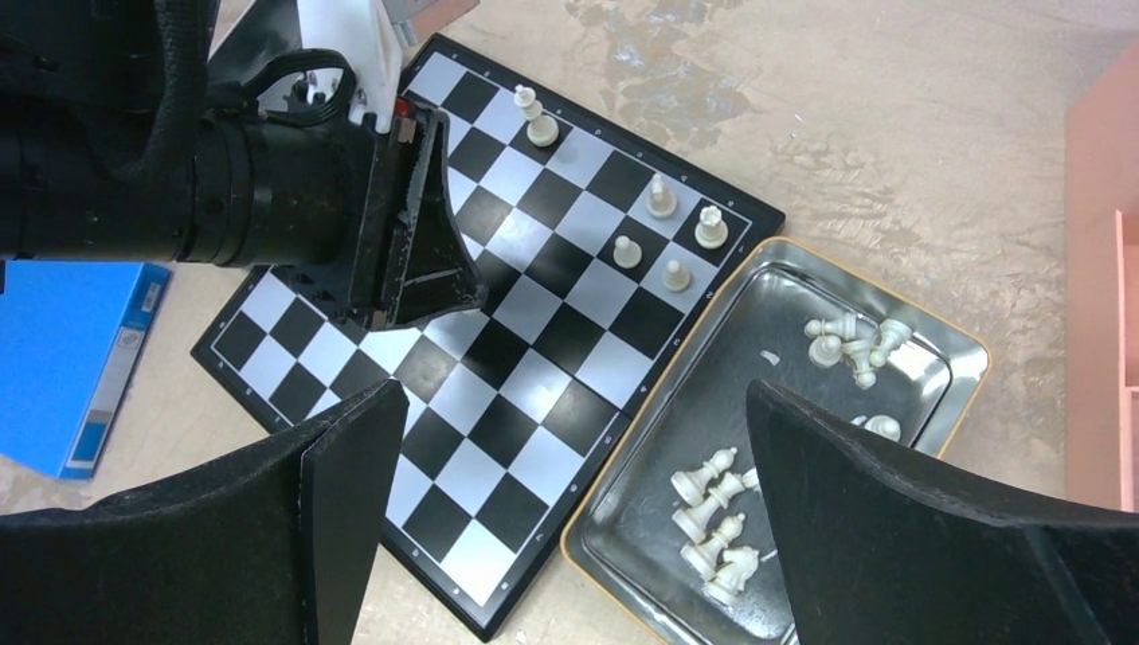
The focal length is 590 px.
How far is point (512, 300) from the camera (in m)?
0.35
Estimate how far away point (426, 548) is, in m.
0.32
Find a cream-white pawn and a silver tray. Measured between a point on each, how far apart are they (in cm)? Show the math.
Cream-white pawn: pixel (701, 554), depth: about 28.9 cm
Silver tray: pixel (789, 288), depth: about 32.2 cm
Difference in the image plane: about 14.5 cm
Depth difference = 32.2 - 28.9 = 3.3 cm
Distance = sqrt(difference in the image plane^2 + depth difference^2) = sqrt(14.5^2 + 3.3^2) = 14.9 cm
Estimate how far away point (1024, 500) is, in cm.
7.3
